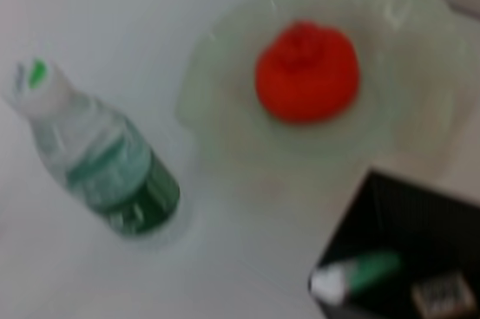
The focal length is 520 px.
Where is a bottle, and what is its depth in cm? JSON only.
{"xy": [94, 152], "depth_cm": 31.2}
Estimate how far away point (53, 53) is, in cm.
56.0
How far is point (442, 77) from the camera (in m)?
0.396
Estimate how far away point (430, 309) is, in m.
0.305
